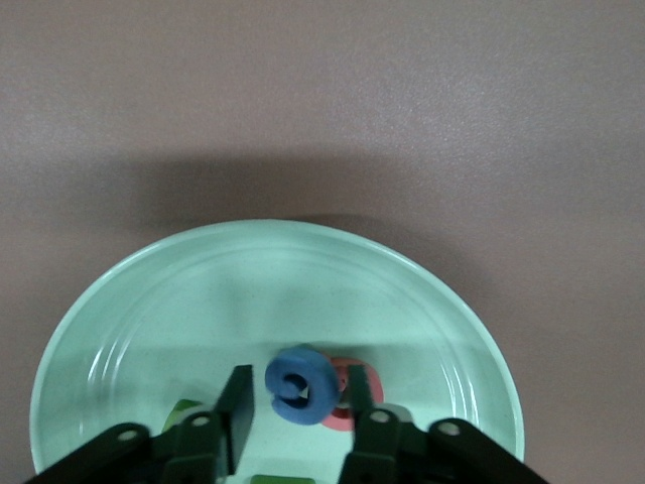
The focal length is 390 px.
required lateral move for the green plate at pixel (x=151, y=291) - left
the blue letter left-right offset relative to the gripper - right 0.1 cm
the blue letter depth from viewpoint - 15.4 cm
